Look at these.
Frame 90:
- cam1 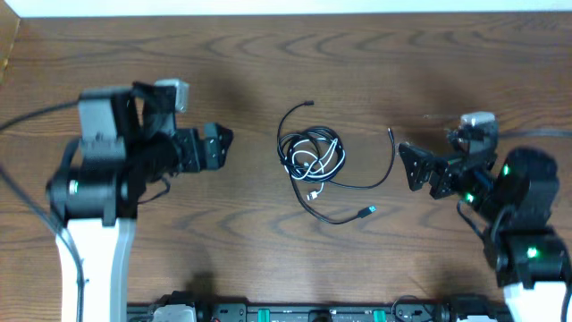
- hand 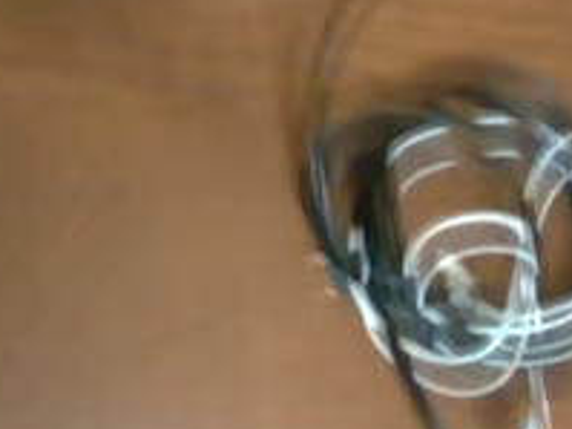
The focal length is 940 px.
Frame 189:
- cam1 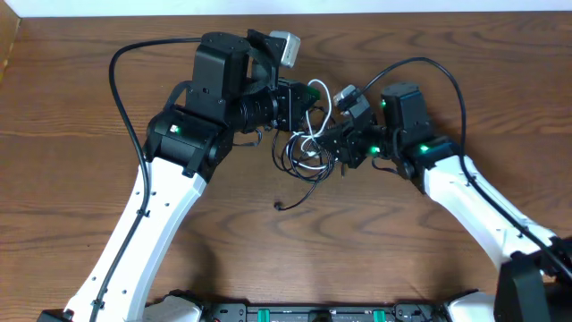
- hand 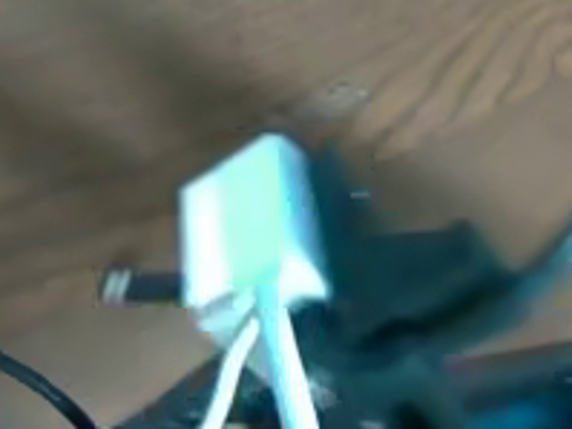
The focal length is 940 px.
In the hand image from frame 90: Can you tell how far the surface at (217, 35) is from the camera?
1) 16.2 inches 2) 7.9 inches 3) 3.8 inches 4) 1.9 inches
1

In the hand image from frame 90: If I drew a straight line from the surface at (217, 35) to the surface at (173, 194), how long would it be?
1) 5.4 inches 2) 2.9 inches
2

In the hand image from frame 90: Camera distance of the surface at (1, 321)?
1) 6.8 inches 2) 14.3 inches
2

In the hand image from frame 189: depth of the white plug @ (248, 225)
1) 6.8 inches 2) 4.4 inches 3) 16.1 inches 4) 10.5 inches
1

